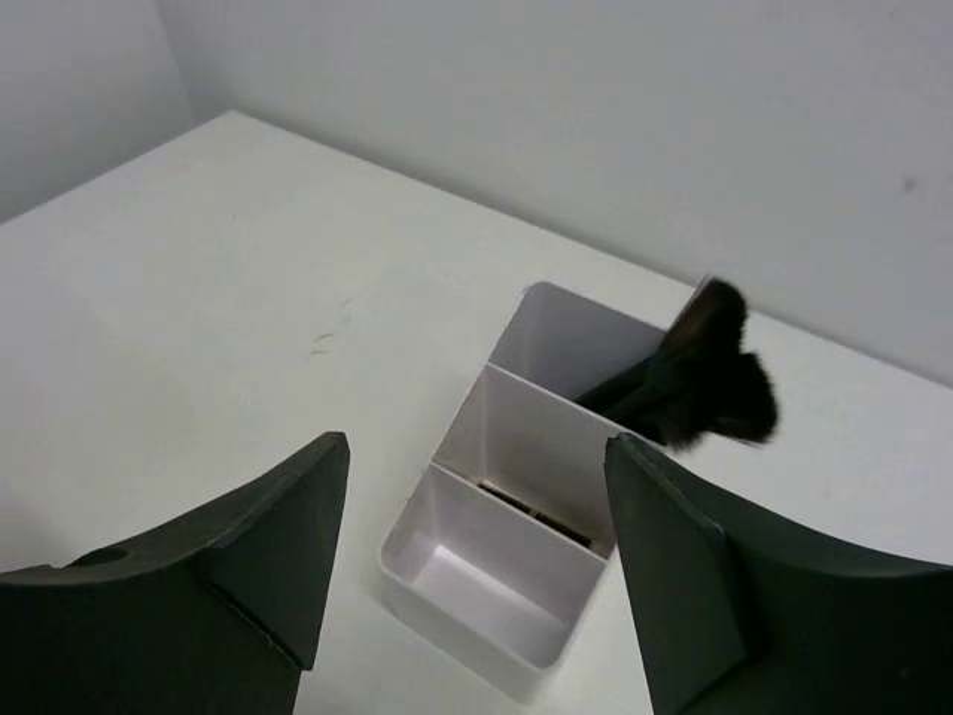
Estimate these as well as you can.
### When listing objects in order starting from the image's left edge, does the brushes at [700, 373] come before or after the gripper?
after

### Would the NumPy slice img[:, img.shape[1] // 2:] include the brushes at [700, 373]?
yes

